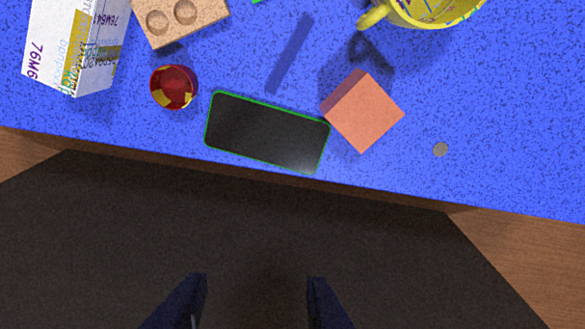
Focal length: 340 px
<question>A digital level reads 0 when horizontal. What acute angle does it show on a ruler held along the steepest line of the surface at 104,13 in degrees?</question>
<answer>~90 deg</answer>
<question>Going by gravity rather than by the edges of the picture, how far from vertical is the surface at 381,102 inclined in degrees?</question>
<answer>~90 deg</answer>
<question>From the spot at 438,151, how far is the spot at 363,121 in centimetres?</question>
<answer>~13.8 centimeters</answer>
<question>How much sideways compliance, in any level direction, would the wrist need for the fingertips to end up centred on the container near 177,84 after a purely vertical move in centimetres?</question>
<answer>~11.9 centimeters</answer>
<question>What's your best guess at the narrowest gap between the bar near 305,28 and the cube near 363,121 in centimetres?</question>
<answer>~5.3 centimeters</answer>
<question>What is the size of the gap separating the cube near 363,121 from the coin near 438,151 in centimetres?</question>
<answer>~8.1 centimeters</answer>
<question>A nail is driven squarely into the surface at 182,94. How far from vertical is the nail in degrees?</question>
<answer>~0 deg</answer>
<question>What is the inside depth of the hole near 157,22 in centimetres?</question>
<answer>~1.0 centimeters</answer>
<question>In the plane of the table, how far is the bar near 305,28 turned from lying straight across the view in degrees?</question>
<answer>~59 deg</answer>
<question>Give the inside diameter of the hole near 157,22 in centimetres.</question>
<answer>~2.5 centimeters</answer>
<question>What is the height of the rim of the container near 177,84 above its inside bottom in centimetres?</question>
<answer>~2.8 centimeters</answer>
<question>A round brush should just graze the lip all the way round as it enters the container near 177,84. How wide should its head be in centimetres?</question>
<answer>~4.6 centimeters</answer>
